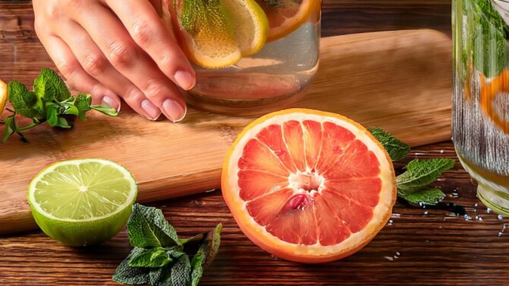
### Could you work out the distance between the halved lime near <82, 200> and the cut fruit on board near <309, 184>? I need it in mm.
130 millimeters

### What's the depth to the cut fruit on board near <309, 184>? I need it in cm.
88.7 centimeters

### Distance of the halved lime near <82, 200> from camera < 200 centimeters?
yes

